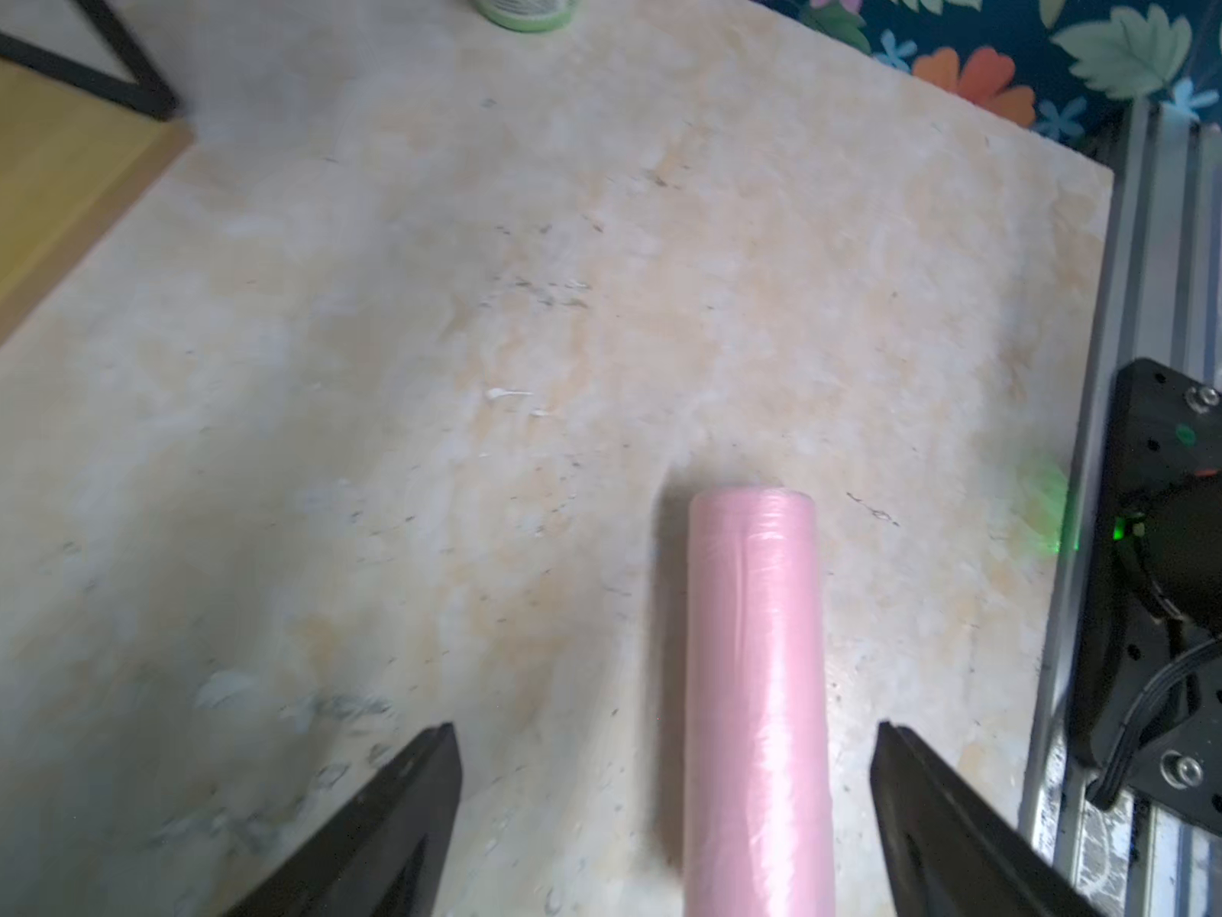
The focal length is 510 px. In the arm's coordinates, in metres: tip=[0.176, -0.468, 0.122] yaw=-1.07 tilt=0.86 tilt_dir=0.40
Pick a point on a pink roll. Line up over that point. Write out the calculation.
Pink roll: pixel (757, 791)
Going straight down, the gripper lands at: (643, 717)
Error right in the image ~ 0.033 m
Error up in the image ~ -0.017 m
Image right, in the arm's axes = (cos(yaw), sin(yaw)) = (cos(-1.07), sin(-1.07)) = (0.480, -0.877)
Image up, in the arm's axes = (-sin(yaw), cos(yaw)) = (0.877, 0.480)
Move = error right * image right + error up * image up = 0.033 * (0.480, -0.877) + (-0.017) * (0.877, 0.480) = (0.001, -0.037) m
Goal = tip + move = (0.176, -0.468) + (0.001, -0.037) = (0.177, -0.505) m
Length of the move = sqrt(0.001**2 + (-0.037)**2) = 0.037 m
Already lined up (within 0.02 m)? 0.037 >= 0.02, so no
